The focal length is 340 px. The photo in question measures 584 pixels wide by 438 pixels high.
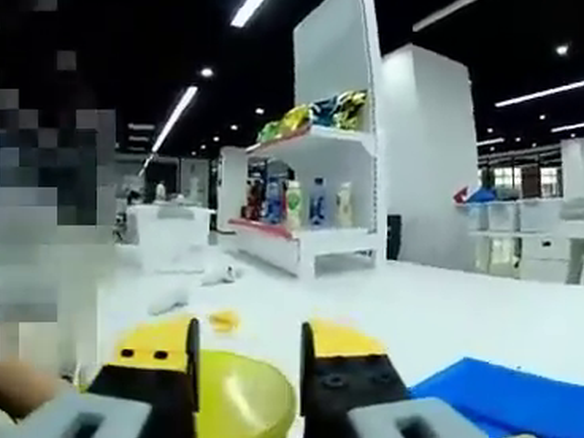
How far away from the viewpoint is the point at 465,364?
354 millimetres

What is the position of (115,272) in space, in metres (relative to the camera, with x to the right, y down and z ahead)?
(-0.614, 0.211, 1.062)

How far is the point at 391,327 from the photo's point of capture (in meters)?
0.689

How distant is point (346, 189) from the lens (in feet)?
4.390

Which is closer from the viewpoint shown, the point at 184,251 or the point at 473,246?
the point at 184,251

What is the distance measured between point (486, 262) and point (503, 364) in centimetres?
246.1

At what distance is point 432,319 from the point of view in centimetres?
70.6

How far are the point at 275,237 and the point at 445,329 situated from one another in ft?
2.574

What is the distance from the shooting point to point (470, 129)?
123.65 inches

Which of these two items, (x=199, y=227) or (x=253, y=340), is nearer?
(x=253, y=340)

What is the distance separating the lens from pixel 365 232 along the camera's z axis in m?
1.284

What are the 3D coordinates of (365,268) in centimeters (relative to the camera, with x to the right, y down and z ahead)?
(29.6, 20.5, 131.8)

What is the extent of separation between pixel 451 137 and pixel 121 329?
3165 millimetres

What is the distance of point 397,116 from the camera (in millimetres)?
2904

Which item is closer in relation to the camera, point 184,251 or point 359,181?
point 184,251

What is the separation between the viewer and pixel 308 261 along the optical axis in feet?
3.817

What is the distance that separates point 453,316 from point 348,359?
0.749m
